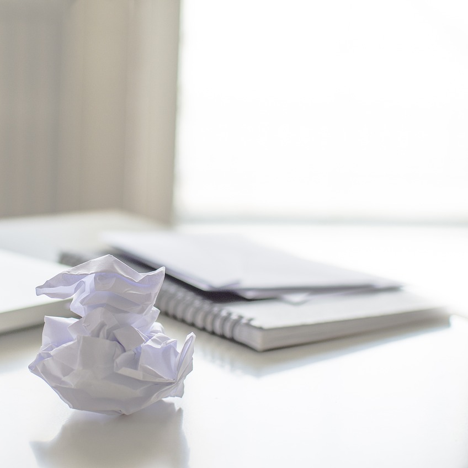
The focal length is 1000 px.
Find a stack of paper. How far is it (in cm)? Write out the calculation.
Position in the image: (240, 266)
Edges: (104, 239), (399, 286)
Apparent span = √((399 - 104)² + (286 - 239)²) = 299 px
Real span ≈ 19.3 cm
Depth = focal length × real span / apparent span = 1000 × 19.3 / 299 = 64.5 cm
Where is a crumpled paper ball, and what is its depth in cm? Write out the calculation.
Position in the image: (110, 340)
Edges: (75, 266), (142, 408)
Apparent span = √((142 - 75)² + (408 - 266)²) = 157 px
Real span ≈ 7.2 cm
Depth = focal length × real span / apparent span = 1000 × 7.2 / 157 = 45.9 cm
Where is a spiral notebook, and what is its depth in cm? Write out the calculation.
Position in the image: (283, 314)
Edges: (62, 260), (447, 317)
Apparent span = √((447 - 62)² + (317 - 260)²) = 389 px
Real span ≈ 22.7 cm
Depth = focal length × real span / apparent span = 1000 × 22.7 / 389 = 58.4 cm
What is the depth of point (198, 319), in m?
0.59
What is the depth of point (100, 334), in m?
0.46
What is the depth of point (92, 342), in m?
0.46
